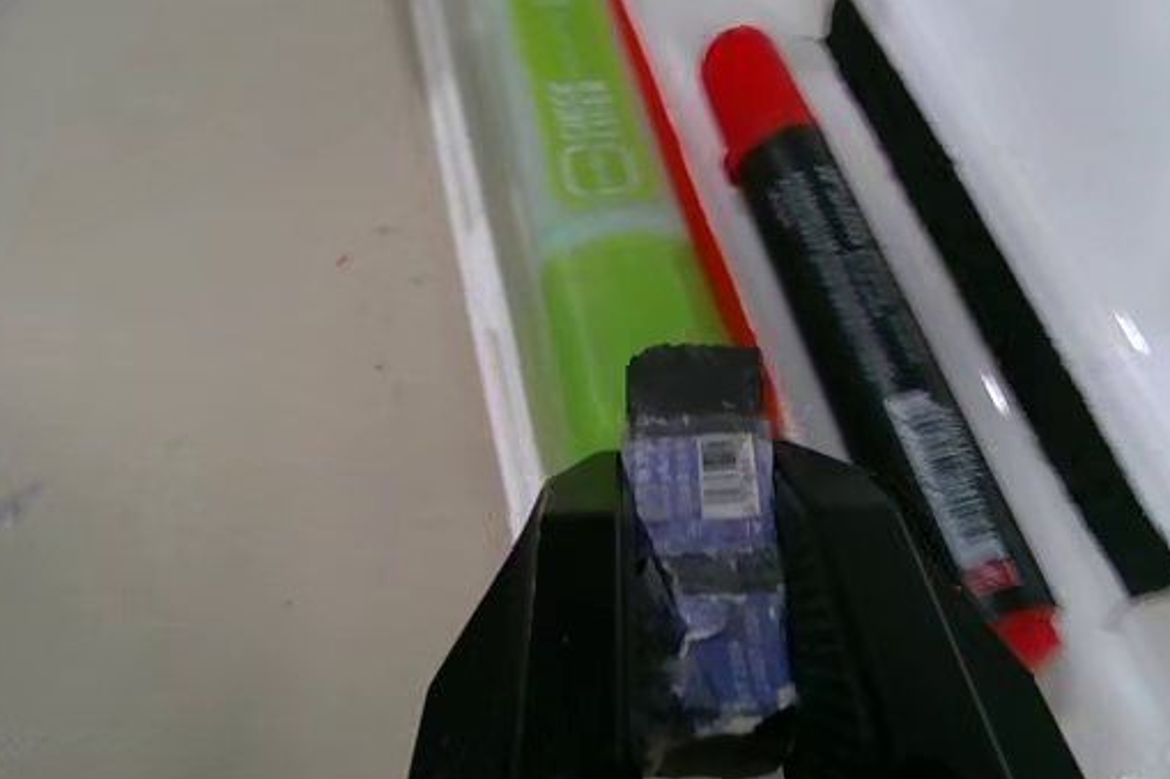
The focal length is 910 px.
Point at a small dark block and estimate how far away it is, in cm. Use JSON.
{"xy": [704, 541], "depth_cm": 7.9}
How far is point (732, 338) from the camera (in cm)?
13.9
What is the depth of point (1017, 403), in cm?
15.5
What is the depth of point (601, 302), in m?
0.134
